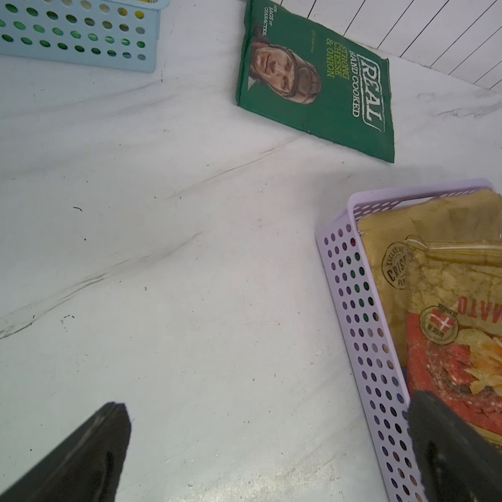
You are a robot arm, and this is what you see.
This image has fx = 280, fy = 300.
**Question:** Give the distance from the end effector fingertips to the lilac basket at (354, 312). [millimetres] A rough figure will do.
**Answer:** 240

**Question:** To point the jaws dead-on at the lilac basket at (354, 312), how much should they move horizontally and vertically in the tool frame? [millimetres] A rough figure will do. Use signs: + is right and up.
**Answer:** [115, -105]

